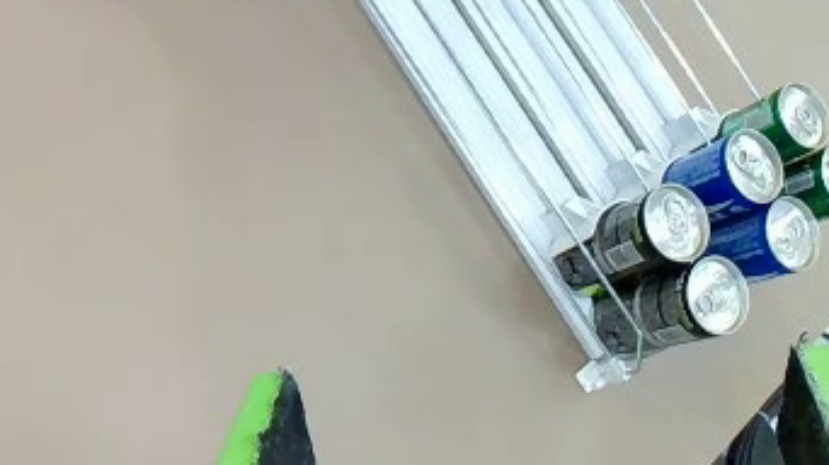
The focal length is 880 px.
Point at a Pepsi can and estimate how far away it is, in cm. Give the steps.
Pixel: (774, 240)
Opposite edges: (753, 213), (778, 274)
Apparent size = sqrt((778 - 753)**2 + (274 - 213)**2) = 66 px
Real size ~ 4.4 cm
Distance from the camera = focal length * real size / apparent size = 880 * 4.4 / 66 = 58.7 cm
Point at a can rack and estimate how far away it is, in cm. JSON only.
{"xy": [563, 110], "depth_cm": 68.1}
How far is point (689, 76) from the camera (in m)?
0.763
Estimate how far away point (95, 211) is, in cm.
51.2
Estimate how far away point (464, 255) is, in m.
0.613
